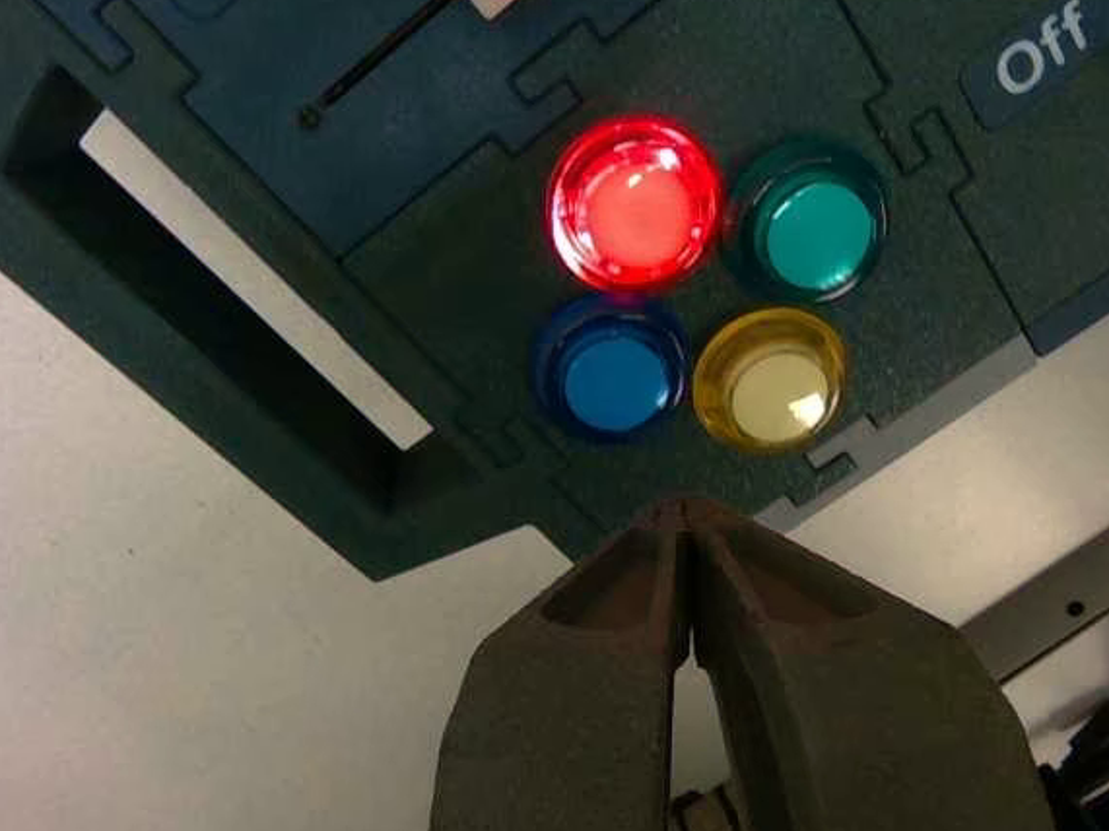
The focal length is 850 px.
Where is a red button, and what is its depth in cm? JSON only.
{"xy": [638, 179], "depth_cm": 14.9}
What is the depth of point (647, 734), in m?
0.07
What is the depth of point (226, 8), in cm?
13.5
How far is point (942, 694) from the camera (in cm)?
7.0
